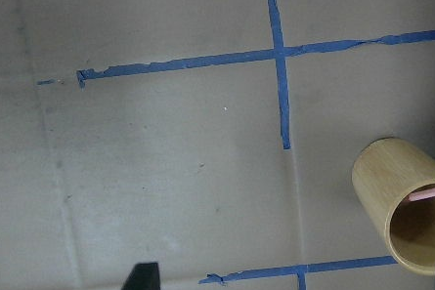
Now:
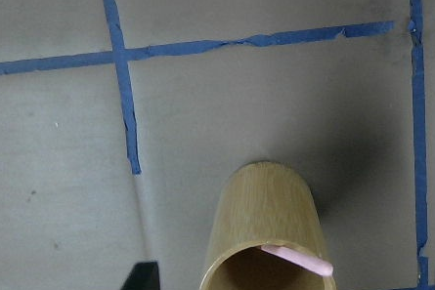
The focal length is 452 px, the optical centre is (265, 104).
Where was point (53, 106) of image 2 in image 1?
[223, 94]
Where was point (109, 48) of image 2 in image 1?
[271, 47]
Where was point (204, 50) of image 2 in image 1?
[346, 48]
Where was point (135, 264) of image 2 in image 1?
[283, 225]
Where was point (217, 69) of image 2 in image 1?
[356, 63]
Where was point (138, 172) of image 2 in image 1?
[288, 147]
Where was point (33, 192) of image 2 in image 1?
[202, 165]
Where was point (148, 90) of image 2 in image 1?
[300, 80]
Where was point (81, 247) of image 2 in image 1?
[237, 211]
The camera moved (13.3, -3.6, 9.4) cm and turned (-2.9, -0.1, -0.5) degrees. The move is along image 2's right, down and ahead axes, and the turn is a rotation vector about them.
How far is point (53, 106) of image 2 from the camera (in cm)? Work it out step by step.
In image 1: (223, 94)
Lens distortion: small
With the camera's turn undone = (223, 94) rotated by (2.9, 0.1, 0.5) degrees = (224, 71)
Disparity in x = 224 - 53 = 171 px
Pixels from centre = 224 - 265 = -41 px
Depth = (focal length × move right - pixels from centre × move ahead) / disparity = (452 × 13.3 - (-41) × 9.4) / 171 = (6011.6 - (-385.4)) / 171 = 6397 / 171 = 37.4 cm
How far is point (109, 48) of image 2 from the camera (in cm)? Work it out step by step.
In image 1: (271, 47)
Lens distortion: small
With the camera's turn undone = (271, 47) rotated by (2.9, 0.1, 0.5) degrees = (272, 24)
Disparity in x = 272 - 109 = 163 px
Pixels from centre = 272 - 265 = 7 px
Depth = (focal length × move right - pixels from centre × move ahead) / disparity = (452 × 13.3 - 7 × 9.4) / 163 = (6011.6 - 65.8) / 163 = 5945.8 / 163 = 36.5 cm
